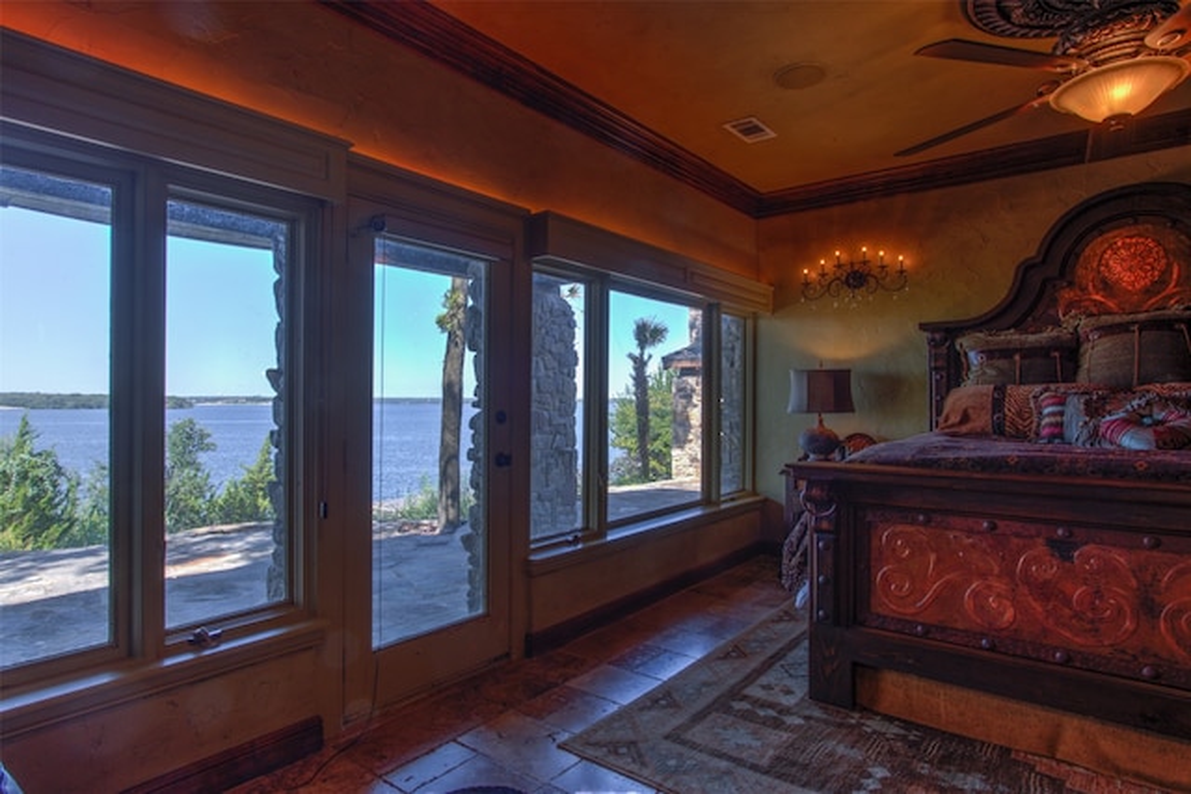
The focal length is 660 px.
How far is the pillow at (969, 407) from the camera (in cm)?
366.1
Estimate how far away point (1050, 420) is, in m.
3.236
